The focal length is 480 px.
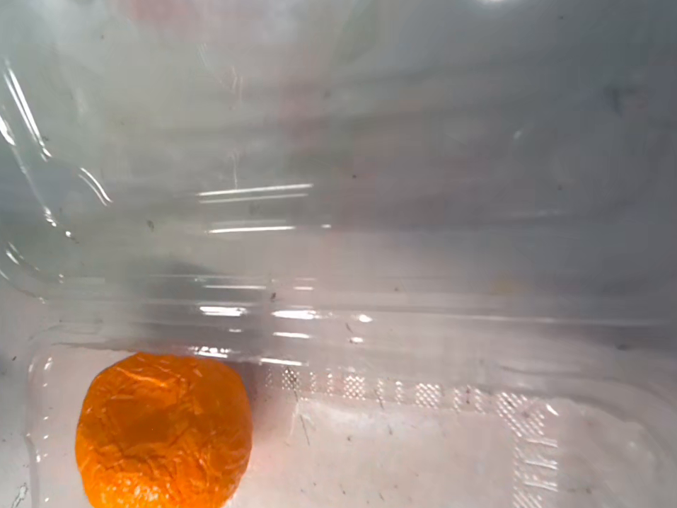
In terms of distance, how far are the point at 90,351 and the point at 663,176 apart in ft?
0.681

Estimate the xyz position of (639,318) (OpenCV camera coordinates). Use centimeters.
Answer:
(7.8, 1.7, 15.2)

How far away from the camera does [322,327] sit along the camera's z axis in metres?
0.172

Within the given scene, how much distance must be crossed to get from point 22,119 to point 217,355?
0.147 m

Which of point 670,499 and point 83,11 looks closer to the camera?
point 670,499

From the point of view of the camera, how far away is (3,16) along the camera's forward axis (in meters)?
0.209

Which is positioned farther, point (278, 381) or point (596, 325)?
point (278, 381)

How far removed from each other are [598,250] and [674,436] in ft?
0.161

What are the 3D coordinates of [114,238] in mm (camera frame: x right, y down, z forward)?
(-98, -7, 193)

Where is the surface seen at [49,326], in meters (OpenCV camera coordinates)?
(-0.138, 0.032, 0.202)

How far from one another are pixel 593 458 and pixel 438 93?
0.358ft

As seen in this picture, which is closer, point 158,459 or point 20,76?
point 158,459

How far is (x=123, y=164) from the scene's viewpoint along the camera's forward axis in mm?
192

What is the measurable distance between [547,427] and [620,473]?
0.019 meters

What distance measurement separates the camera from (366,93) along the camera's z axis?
169mm

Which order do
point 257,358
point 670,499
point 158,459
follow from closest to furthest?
point 158,459
point 670,499
point 257,358

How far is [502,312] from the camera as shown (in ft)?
0.522

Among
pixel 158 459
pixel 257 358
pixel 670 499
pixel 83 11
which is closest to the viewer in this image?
pixel 158 459

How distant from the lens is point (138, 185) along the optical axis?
0.191 metres

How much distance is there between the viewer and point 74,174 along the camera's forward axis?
7.81 inches

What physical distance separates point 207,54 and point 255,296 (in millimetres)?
90

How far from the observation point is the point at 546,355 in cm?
15.7

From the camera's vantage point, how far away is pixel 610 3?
0.508 ft
